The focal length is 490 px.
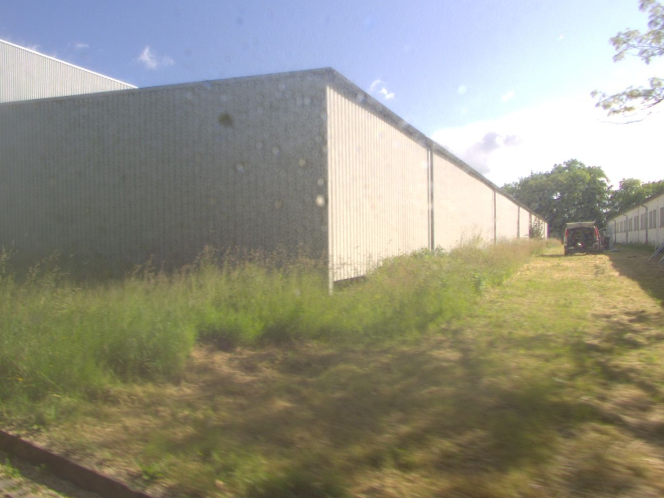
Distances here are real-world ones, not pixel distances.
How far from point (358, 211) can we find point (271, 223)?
194 centimetres

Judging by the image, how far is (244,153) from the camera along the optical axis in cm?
1006

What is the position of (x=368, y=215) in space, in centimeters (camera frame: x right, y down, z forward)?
(78, -72, 1115)

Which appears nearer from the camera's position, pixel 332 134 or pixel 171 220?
pixel 332 134

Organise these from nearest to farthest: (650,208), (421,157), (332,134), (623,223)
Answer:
1. (332,134)
2. (421,157)
3. (650,208)
4. (623,223)

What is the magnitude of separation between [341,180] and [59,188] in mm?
8045

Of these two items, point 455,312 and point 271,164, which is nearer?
point 455,312

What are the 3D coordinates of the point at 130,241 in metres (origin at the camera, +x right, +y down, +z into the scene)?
(-4.88, -0.16, 11.48)

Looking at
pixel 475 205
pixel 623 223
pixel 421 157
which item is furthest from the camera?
pixel 623 223

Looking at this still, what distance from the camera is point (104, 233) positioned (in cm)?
1187

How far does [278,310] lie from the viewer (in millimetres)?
6590

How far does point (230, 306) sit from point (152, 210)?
558 centimetres

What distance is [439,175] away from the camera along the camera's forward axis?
17.4 m

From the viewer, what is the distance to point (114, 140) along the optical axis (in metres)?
11.7

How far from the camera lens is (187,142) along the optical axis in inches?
422

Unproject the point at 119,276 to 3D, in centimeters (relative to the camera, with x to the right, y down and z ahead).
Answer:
(-353, 44, 786)

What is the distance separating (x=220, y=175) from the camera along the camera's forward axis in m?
10.3

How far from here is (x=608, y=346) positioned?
652 centimetres

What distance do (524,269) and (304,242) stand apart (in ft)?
41.6

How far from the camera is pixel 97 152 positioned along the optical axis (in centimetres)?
1192

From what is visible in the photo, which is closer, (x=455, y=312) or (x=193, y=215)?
(x=455, y=312)

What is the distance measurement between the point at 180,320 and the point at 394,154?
871cm

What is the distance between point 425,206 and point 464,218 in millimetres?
6458
